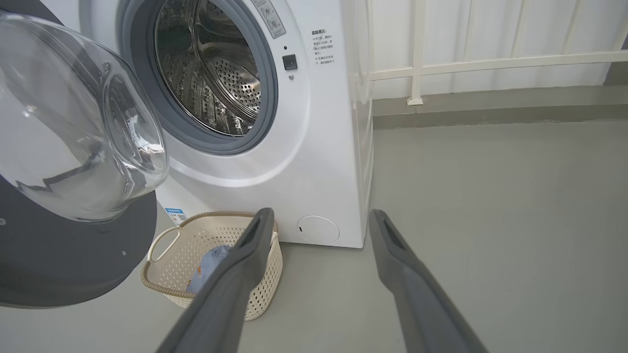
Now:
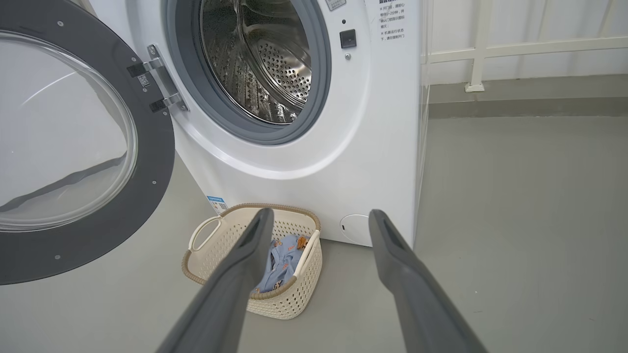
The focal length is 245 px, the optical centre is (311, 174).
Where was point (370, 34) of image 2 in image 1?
[307, 59]
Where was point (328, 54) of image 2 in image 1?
[274, 74]
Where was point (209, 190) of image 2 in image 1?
[167, 202]
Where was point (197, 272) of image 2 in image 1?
[157, 282]
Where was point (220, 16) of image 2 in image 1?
[175, 34]
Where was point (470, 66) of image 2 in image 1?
[410, 83]
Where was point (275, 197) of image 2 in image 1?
[233, 204]
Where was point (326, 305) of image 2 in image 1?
[284, 303]
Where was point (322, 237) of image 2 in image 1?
[280, 239]
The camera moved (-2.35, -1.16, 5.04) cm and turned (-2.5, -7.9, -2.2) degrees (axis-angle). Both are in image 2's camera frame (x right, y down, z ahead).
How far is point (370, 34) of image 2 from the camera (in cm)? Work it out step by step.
In image 1: (307, 59)
Lens distortion: small
Corrected for the turn = (307, 59) rotated by (2.5, 7.9, 2.2) degrees = (346, 45)
Shift in x = 346 - 370 = -24 px
Pixels from centre = 346 - 311 = 35 px
Depth = (focal length * move right - pixels from centre * move ahead) / shift = (245 * (-2.35) - 35 * 5.04) / (-24) = (-575.75 - 176.4) / (-24) = -752.15 / (-24) = 31.3 cm
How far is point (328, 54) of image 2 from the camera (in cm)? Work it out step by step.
In image 1: (274, 74)
Lens distortion: small
Corrected for the turn = (274, 74) rotated by (2.5, 7.9, 2.2) degrees = (312, 62)
Shift in x = 312 - 328 = -16 px
Pixels from centre = 312 - 311 = 1 px
Depth = (focal length * move right - pixels from centre * move ahead) / shift = (245 * (-2.35) - 1 * 5.04) / (-16) = (-575.75 - 5.04) / (-16) = -580.79 / (-16) = 36.3 cm
